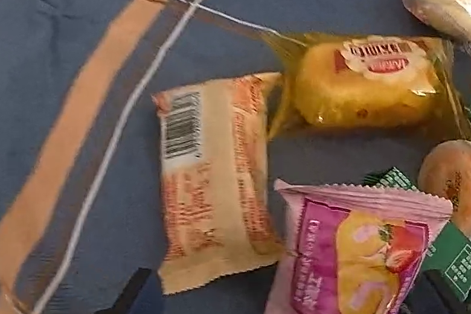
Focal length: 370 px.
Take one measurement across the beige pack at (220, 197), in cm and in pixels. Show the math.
Actual size ≈ 8.7 cm
Edges: (216, 79), (223, 276)
Size in the image = √((223 − 216)² + (276 − 79)²) = 197 px
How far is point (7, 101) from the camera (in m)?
0.188
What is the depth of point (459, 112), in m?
0.165
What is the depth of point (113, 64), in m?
0.201
